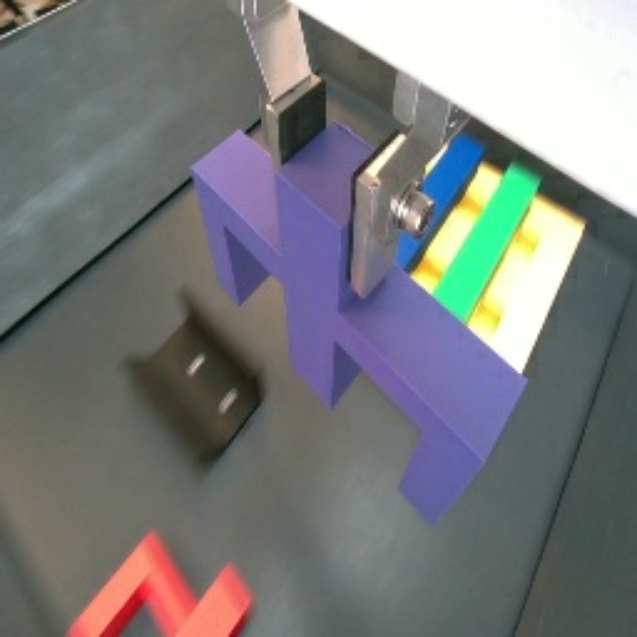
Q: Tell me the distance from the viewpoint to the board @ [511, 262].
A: 0.432 m.
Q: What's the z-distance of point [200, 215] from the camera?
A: 0.537 m.
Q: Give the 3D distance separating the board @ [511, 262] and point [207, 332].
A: 0.340 m.
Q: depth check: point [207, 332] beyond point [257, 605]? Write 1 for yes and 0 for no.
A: 1
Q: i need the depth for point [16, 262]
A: 0.452 m.
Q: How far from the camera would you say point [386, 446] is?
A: 0.394 m.
